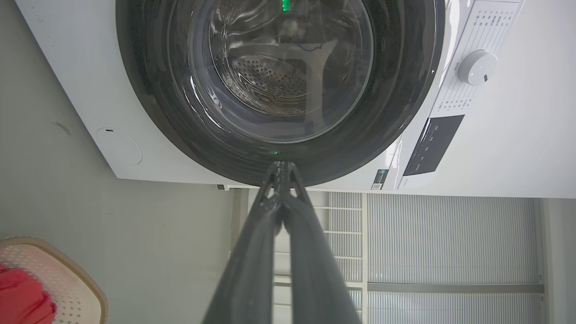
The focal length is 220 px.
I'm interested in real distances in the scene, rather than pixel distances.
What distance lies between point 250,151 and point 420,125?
0.364m

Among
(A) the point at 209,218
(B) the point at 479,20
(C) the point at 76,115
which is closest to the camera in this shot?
(B) the point at 479,20

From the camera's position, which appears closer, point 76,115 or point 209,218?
point 76,115

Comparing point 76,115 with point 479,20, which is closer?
point 479,20

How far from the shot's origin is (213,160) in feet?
1.522

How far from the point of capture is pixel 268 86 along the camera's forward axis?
468mm

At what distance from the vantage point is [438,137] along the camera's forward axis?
0.492 m

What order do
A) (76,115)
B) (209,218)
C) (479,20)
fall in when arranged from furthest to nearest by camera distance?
(209,218) > (76,115) > (479,20)

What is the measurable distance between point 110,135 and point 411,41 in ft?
2.149

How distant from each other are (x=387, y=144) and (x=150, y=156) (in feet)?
1.792

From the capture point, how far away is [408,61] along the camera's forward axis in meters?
0.346

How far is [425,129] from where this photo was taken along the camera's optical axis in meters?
0.471

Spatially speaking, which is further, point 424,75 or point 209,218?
point 209,218

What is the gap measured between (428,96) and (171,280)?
1.122 meters

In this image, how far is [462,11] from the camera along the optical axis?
336 mm

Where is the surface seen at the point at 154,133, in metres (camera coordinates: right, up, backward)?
(-0.308, 0.050, -0.503)

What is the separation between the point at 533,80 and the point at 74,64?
956 millimetres

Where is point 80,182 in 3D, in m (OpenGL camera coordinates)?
(-0.517, -0.068, -0.529)

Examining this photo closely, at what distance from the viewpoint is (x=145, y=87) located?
39.0 cm

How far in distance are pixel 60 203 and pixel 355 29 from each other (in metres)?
0.718

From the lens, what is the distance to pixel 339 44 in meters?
0.391

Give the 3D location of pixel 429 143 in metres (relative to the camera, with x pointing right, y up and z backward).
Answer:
(0.323, 0.026, -0.498)

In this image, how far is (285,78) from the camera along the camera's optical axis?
0.454m
